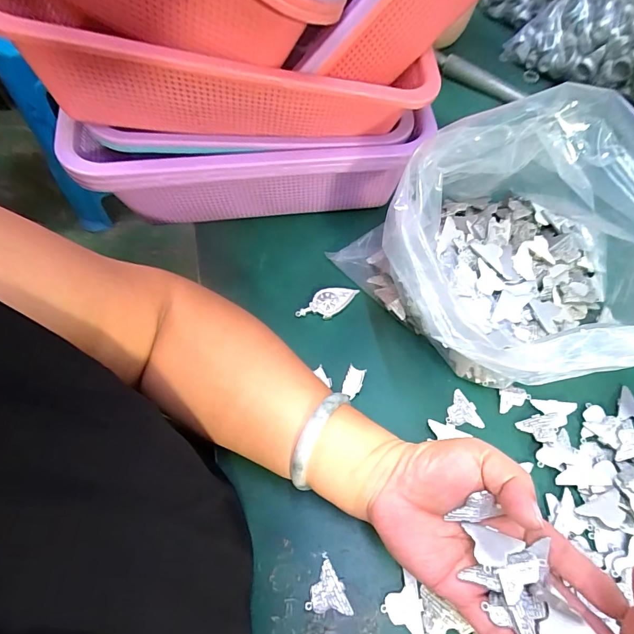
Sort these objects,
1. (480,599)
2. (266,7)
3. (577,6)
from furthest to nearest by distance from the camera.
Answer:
1. (577,6)
2. (266,7)
3. (480,599)

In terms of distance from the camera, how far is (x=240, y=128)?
0.333 m

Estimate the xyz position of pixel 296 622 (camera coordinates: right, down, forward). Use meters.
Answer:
(-0.013, 0.201, 0.238)

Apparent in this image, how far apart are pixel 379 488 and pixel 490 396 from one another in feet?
0.484

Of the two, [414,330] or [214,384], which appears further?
[414,330]

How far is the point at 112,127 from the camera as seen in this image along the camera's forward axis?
32.9 centimetres

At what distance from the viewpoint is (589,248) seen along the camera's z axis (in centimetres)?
36.1

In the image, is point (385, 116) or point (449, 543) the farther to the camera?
point (385, 116)

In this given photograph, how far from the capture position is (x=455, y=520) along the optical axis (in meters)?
0.211

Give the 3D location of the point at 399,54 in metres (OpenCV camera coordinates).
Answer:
(0.065, -0.197, 0.317)

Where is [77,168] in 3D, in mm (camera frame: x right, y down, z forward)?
(-173, -105, 320)

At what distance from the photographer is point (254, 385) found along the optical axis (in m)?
0.247

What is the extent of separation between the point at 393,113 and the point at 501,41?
40.5 centimetres

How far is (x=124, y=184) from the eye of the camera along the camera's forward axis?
0.325 metres

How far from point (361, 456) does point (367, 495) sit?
0.023 metres

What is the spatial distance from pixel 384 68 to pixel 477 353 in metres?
0.241

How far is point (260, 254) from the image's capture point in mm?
392

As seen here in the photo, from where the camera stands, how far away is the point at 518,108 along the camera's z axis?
24.9 cm

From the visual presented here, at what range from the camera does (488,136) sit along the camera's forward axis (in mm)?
270

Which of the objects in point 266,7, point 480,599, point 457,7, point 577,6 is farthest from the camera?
point 577,6

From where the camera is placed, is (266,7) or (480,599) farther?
(266,7)

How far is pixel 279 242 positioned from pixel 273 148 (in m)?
0.092

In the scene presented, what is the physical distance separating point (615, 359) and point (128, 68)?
33.6 cm
